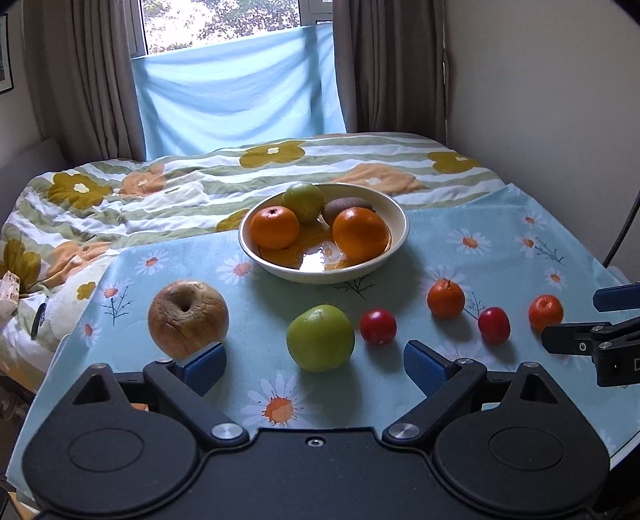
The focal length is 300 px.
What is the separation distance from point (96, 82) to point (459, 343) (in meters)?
1.80

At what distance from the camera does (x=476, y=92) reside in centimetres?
106.2

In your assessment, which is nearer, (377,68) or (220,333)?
(220,333)

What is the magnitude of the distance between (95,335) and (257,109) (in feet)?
4.97

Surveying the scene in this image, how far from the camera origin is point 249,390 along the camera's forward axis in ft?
0.74

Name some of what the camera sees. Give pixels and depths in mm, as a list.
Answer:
- wrinkled yellow apple (188, 318): 219 mm
- green apple (321, 338): 213 mm
- cream bowl (395, 215): 367 mm

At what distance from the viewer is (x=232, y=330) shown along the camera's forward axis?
10.91 inches

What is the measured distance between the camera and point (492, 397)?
0.274 feet

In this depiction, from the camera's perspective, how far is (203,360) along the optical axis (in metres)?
0.12

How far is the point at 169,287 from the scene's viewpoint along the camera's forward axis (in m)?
0.24

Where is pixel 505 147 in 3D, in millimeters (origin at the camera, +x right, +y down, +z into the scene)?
(755, -472, 991)

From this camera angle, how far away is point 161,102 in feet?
4.41

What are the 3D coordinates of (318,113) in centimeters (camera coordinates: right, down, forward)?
(-0.6, -83.5, 155.6)

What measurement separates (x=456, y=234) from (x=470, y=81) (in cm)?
117.6

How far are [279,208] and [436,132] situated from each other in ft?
4.65

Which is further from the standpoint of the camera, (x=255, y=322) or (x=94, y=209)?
(x=94, y=209)

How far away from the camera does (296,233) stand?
355mm

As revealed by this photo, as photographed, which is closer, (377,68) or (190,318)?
(190,318)
